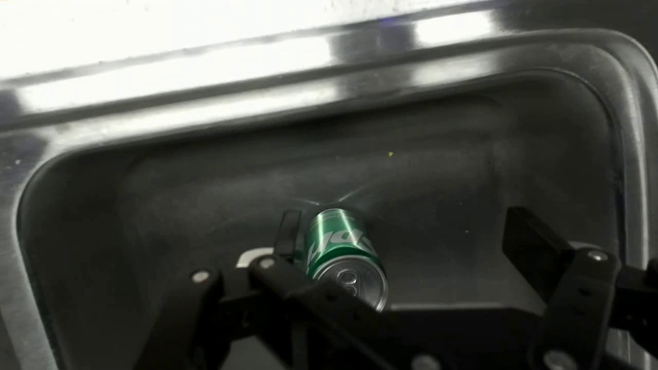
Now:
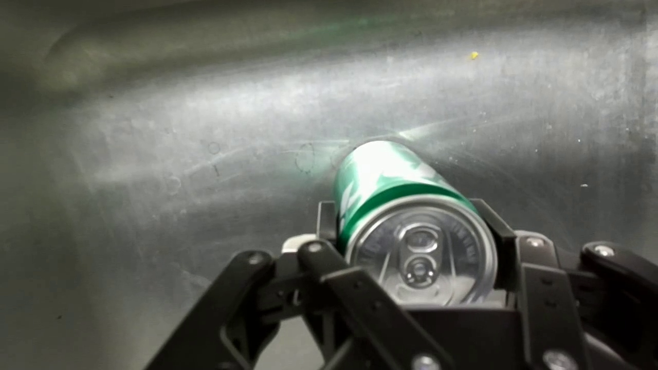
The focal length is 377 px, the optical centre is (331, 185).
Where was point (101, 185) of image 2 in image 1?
[151, 242]
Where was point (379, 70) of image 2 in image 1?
[331, 164]
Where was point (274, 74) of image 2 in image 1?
[264, 169]
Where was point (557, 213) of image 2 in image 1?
[450, 249]
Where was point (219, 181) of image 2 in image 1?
[229, 236]
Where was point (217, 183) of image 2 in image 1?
[227, 237]
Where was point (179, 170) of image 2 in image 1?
[202, 230]
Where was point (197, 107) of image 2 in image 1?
[214, 190]
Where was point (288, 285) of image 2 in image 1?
on the gripper
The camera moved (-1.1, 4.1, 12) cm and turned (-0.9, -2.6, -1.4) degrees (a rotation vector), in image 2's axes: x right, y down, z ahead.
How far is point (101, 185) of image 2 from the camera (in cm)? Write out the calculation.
Match in image 1: (151, 242)
Lens distortion: small
With the camera's turn undone = (151, 242) rotated by (0.9, 2.6, 1.4) degrees = (171, 231)
Parallax in x = 171 - 101 = 70 px
Pixels from centre = 171 - 331 = -160 px
Depth = (focal length * move right - pixels from centre * move ahead) / parallax = (377 * (-1.1) - (-160) * 12) / 70 = (-414.7 - (-1920)) / 70 = 1505.3 / 70 = 21.5 cm
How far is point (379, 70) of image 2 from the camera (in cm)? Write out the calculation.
Match in image 1: (331, 164)
Lens distortion: small
With the camera's turn undone = (331, 164) rotated by (0.9, 2.6, 1.4) degrees = (349, 158)
Parallax in y = 158 - 70 = 88 px
Pixels from centre = 158 - 185 = -27 px
Depth = (focal length * move down - pixels from centre * move ahead) / parallax = (377 * 4.1 - (-27) * 12) / 88 = (1545.7 - (-324)) / 88 = 1869.7 / 88 = 21.2 cm
